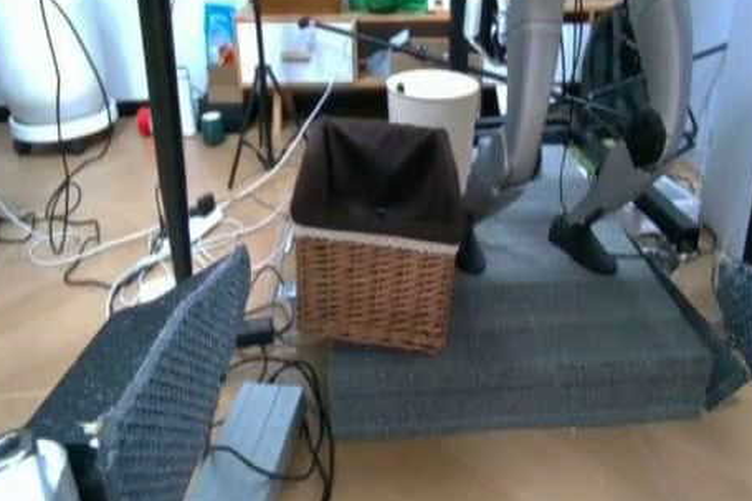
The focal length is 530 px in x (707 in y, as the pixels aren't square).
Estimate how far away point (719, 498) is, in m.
0.954
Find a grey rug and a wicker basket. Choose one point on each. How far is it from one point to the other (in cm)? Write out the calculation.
Grey rug: pixel (554, 344), depth ≈ 109.1 cm
Wicker basket: pixel (371, 288), depth ≈ 100.7 cm
Offset across the image ≈ 37.9 cm
Depth offset = 109.1 - 100.7 = 8.4 cm
Total distance = √(offset across the image² + depth offset²) = √(37.9² + 8.4²) = 38.8 cm
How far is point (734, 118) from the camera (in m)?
1.570
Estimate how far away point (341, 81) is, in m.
2.264
